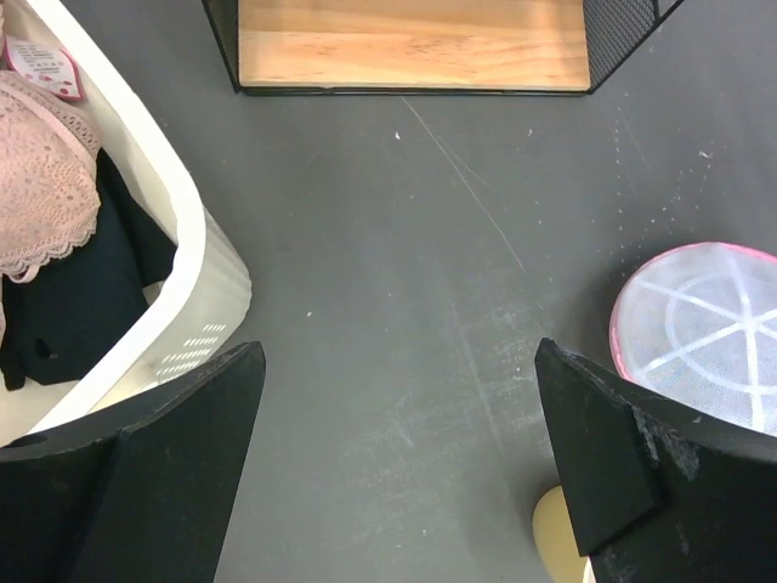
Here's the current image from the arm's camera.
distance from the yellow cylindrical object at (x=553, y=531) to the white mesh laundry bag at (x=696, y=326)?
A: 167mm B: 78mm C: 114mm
A
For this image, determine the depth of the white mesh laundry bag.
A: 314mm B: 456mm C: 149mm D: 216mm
A
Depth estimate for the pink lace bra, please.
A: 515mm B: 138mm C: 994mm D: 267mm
D
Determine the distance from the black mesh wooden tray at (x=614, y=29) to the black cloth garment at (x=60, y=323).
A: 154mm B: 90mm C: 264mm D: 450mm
D
